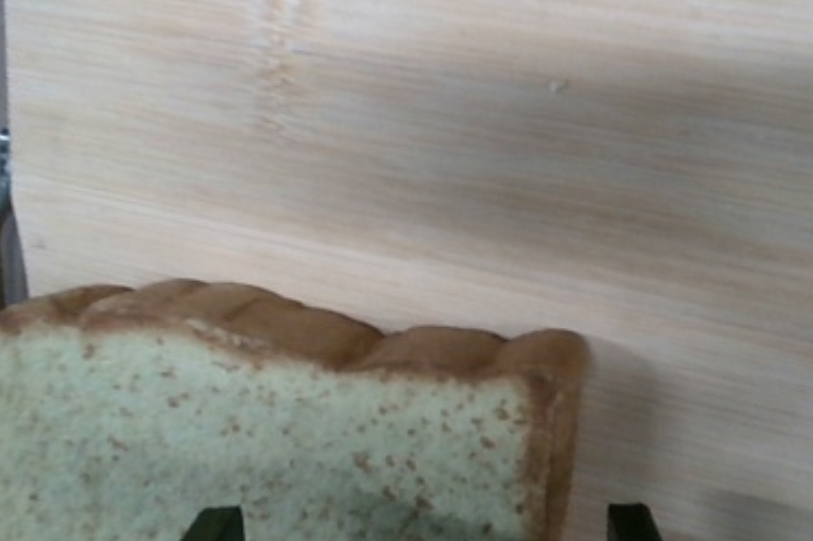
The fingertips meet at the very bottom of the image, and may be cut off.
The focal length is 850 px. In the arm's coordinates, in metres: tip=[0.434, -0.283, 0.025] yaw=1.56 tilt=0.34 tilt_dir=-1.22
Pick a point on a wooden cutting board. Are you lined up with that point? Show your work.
Wooden cutting board: at (393, 97)
Spot straight below the gripper: (426, 535)
Offset right in the image ≈ -0.011 m
Offset up in the image ≈ 0.082 m
Image right, in the arm's axes = (cos(yaw), sin(yaw)) = (cos(1.56), sin(1.56)) = (0.011, 1.000)
Image up, in the arm's axes = (-sin(yaw), cos(yaw)) = (-1.000, 0.011)
Move = offset right × image right + offset up × image up = -0.011 × (0.011, 1.000) + 0.082 × (-1.000, 0.011) = (-0.082, -0.010) m
Target = tip + move = (0.434, -0.283) + (-0.082, -0.010) = (0.352, -0.293) m
Distance to move = √((-0.082)² + (-0.010)²) = 0.083 m
Lined up (within 0.02 m)? 0.083 ≥ 0.02, so no
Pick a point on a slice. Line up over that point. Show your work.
Slice: at (397, 465)
Spot straight below the gripper: (426, 535)
Offset right in the image ≈ -0.003 m
Offset up in the image ≈ 0.016 m
Image right, in the arm's axes = (cos(yaw), sin(yaw)) = (cos(1.56), sin(1.56)) = (0.011, 1.000)
Image up, in the arm's axes = (-sin(yaw), cos(yaw)) = (-1.000, 0.011)
Move = offset right × image right + offset up × image up = -0.003 × (0.011, 1.000) + 0.016 × (-1.000, 0.011) = (-0.016, -0.003) m
Target = tip + move = (0.434, -0.283) + (-0.016, -0.003) = (0.418, -0.286) m
Distance to move = √((-0.016)² + (-0.003)²) = 0.016 m
Lined up before the move (within 0.02 m)? 0.016 < 0.02, so yes
